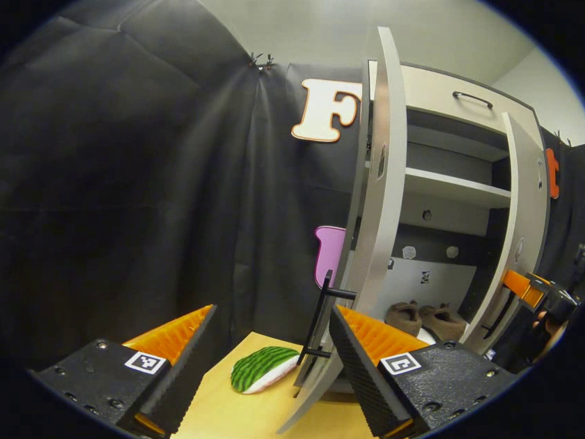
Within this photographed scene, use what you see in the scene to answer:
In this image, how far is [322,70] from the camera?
0.73 meters

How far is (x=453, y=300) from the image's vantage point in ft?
1.99

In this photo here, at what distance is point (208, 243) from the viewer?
67.0 cm

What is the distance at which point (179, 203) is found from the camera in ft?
1.69

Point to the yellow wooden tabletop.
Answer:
(248, 424)

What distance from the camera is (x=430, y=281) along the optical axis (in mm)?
633

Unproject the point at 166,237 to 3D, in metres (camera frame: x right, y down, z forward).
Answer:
(-0.311, 0.055, 0.486)

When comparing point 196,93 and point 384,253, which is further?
point 196,93

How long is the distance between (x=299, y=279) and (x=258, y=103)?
0.83 m

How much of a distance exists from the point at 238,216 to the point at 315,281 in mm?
409

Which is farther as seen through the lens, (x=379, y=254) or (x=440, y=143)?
(x=440, y=143)

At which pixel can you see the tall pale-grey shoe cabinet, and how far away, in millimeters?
[457,187], 364 millimeters

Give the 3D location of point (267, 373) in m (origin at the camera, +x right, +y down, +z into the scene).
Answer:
(-0.059, 0.481, 0.470)

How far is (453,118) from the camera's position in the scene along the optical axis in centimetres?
34.4

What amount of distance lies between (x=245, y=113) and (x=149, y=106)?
0.46 meters

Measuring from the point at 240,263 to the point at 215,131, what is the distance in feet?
1.84

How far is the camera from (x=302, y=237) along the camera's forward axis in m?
0.82

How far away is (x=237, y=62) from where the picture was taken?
583 millimetres

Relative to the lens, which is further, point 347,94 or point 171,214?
point 347,94
